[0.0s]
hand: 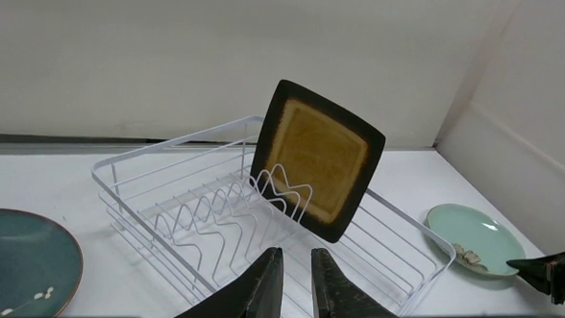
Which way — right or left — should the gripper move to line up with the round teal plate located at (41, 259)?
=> left
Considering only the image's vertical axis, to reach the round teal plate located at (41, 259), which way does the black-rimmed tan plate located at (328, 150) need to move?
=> down
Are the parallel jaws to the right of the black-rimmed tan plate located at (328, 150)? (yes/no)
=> no
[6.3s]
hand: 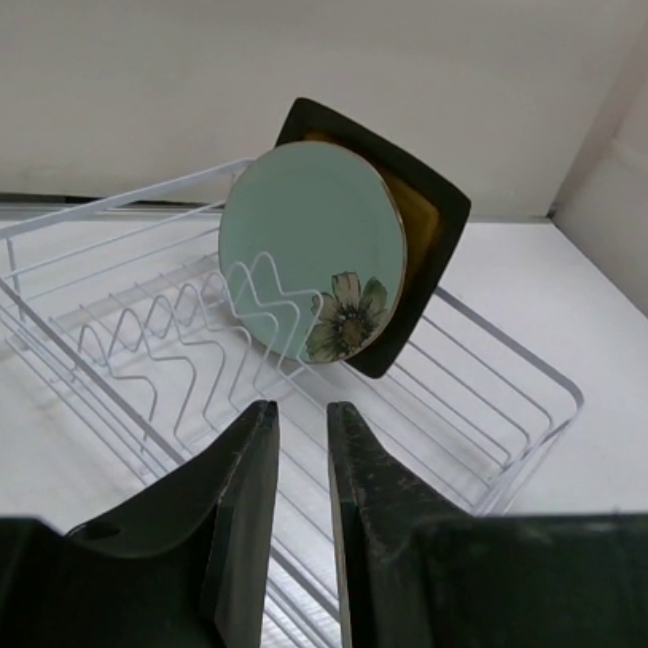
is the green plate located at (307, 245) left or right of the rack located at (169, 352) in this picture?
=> right
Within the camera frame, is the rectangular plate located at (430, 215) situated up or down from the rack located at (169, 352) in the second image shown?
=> up
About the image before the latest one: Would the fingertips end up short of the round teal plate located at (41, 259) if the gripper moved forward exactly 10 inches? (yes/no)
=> no
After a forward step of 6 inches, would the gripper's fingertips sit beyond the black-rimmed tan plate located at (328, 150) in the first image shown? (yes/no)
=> no
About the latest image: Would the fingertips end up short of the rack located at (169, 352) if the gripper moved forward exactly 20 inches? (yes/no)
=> no
